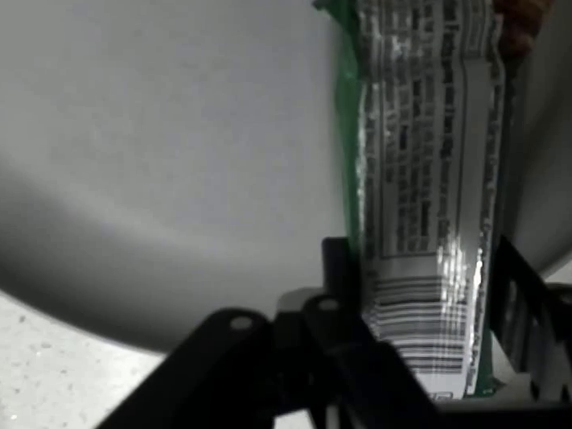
range to the plate at (127, 105) ... 7 inches.
further back: point (405, 11) or point (557, 121) ... Point (557, 121).
point (153, 338) z-depth ... 8 inches.
point (359, 167) camera distance ... 6 inches.
deeper of point (473, 228) and point (132, 79) ... Point (132, 79).
the plate at (127, 105) ↔ point (557, 121) distance ... 5 inches.
spatial distance point (359, 167) to point (132, 79) ... 3 inches.
point (112, 309) z-depth ... 8 inches.
